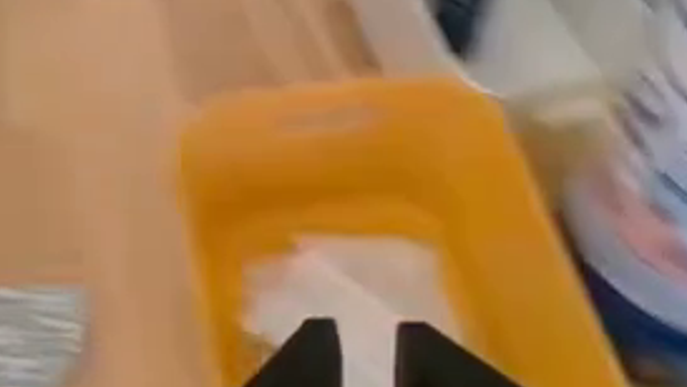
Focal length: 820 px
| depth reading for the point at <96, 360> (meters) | 0.354 |
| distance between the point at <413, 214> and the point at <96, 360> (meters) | 0.167 |
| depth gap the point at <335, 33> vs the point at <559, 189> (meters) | 0.126 |
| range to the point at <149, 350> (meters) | 0.360 |
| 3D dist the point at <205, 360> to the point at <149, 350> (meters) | 0.025 |
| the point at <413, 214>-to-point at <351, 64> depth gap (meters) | 0.066 |
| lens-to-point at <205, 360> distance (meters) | 0.360 |
